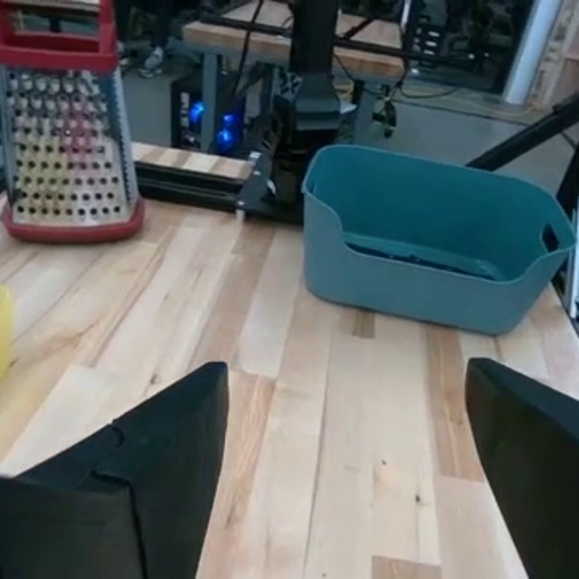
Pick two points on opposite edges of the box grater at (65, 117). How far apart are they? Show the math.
Physical size ≈ 21.3 cm
Edge pixels: (59, 33), (75, 242)
Size in pixels = √((75 − 59)² + (242 − 33)²) = 210 px
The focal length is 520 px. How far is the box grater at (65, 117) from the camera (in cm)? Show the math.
Depth = focal length × physical size / size in pixels = 520 × 21.3 / 210 = 52.7 cm
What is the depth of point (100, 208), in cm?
58.7
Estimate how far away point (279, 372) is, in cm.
47.7
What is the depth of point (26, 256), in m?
0.57
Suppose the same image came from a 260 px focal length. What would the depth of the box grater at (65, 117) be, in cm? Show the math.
Depth = focal length × physical size / size in pixels = 260 × 21.3 / 210 = 26.4 cm
